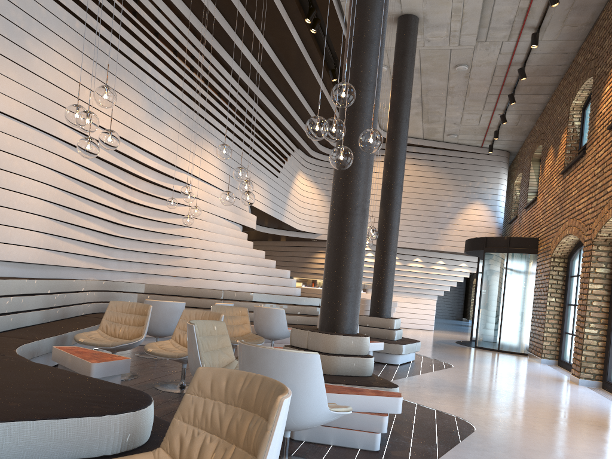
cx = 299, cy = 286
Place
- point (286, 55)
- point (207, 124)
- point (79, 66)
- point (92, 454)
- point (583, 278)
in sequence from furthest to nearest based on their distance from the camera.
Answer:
1. point (286, 55)
2. point (207, 124)
3. point (583, 278)
4. point (79, 66)
5. point (92, 454)

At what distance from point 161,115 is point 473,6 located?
543 cm

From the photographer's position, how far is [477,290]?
602 inches

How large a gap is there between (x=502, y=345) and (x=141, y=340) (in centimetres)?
966

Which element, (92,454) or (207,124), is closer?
(92,454)

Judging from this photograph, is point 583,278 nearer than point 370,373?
No

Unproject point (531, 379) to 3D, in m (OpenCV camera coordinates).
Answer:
(3.64, 1.46, 8.29)

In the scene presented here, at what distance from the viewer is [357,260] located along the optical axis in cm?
490

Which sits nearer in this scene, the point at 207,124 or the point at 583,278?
the point at 583,278

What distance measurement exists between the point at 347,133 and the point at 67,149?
135 inches

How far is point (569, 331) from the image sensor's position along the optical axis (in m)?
10.4

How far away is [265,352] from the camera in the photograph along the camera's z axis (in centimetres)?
288

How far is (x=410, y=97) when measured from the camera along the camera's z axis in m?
9.23

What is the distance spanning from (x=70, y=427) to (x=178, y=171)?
7.36 metres

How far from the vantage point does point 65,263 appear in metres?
6.76

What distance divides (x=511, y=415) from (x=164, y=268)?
20.3 feet

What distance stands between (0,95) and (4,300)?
198 cm

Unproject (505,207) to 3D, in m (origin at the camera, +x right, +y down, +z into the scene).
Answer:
(7.39, -2.83, 18.91)

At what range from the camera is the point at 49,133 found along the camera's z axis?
5807 millimetres

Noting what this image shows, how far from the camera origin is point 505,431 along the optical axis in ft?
15.3

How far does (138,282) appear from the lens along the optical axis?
911 centimetres

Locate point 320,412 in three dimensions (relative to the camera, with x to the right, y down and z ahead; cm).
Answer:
(11, 70, 293)

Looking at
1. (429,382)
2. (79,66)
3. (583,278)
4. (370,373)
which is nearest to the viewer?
(370,373)
